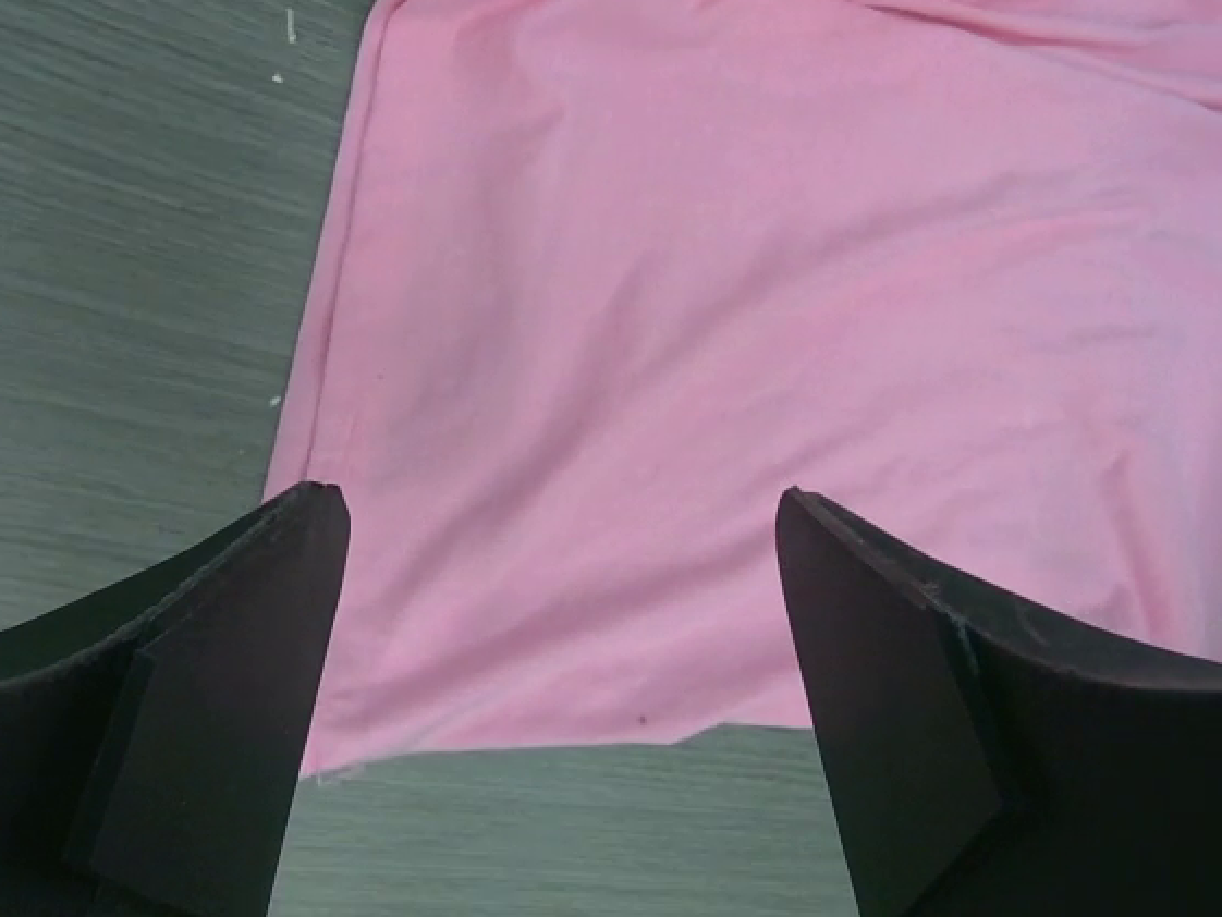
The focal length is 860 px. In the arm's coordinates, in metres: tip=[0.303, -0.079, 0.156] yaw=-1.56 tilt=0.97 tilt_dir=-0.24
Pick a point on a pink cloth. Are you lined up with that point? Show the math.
Pink cloth: pixel (748, 186)
Spot straight below the gripper: (414, 474)
Error right in the image ≈ 0.122 m
Error up in the image ≈ 0.107 m
Image right, in the arm's axes = (cos(yaw), sin(yaw)) = (cos(-1.56), sin(-1.56)) = (0.011, -1.000)
Image up, in the arm's axes = (-sin(yaw), cos(yaw)) = (1.000, 0.011)
Move = error right × image right + error up × image up = 0.122 × (0.011, -1.000) + 0.107 × (1.000, 0.011) = (0.108, -0.121) m
New position = tip + move = (0.303, -0.079) + (0.108, -0.121) = (0.411, -0.200) m
Distance to move = √(0.108² + (-0.121)²) = 0.162 m
Lined up (within 0.02 m)? 0.162 ≥ 0.02, so no
